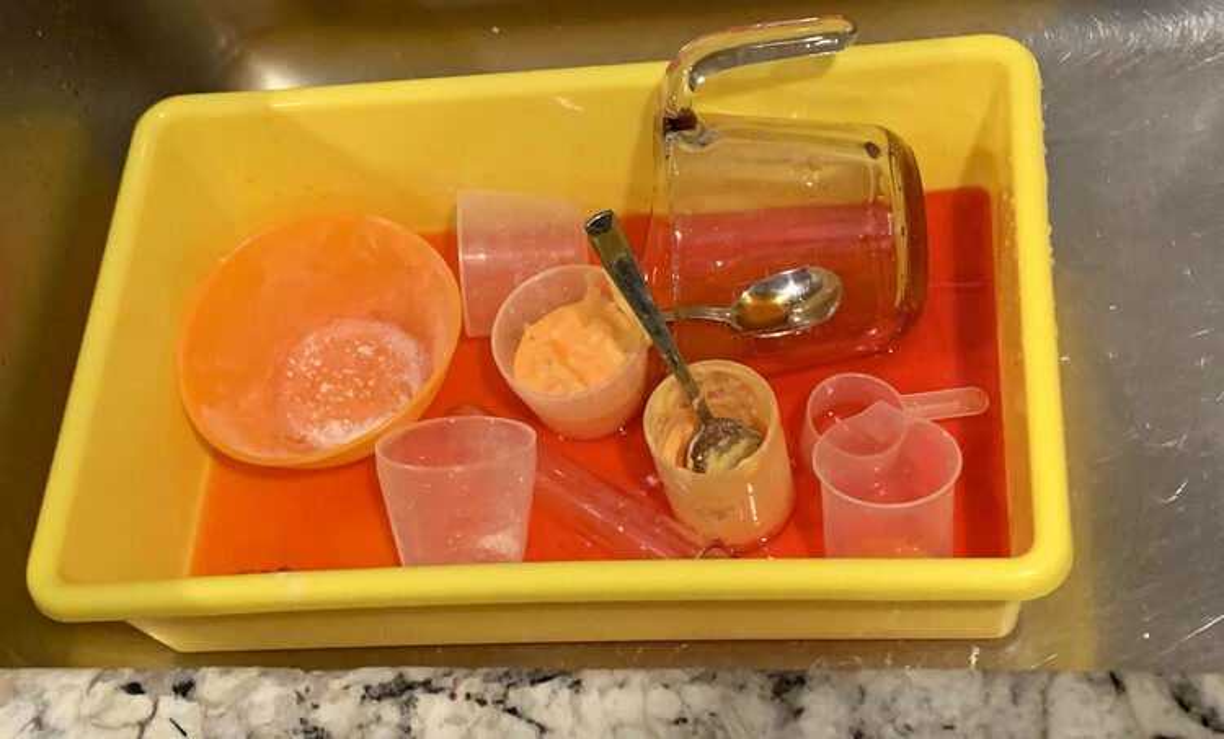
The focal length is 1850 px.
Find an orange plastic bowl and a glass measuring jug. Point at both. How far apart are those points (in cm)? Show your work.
Orange plastic bowl: at (319, 341), depth ≈ 72.0 cm
Glass measuring jug: at (780, 209), depth ≈ 67.4 cm
Difference in the image plane ≈ 18.2 cm
Depth difference = 72.0 - 67.4 = 4.6 cm
Straight-line distance = sqrt(difference in the image plane^2 + depth difference^2) = sqrt(18.2^2 + 4.6^2) = 18.8 cm
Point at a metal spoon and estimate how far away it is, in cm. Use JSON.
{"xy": [638, 296], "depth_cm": 61.7}
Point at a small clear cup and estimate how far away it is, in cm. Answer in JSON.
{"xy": [738, 486], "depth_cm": 62.4}
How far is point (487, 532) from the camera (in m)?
0.648
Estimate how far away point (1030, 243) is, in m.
0.622
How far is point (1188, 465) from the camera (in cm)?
65.4
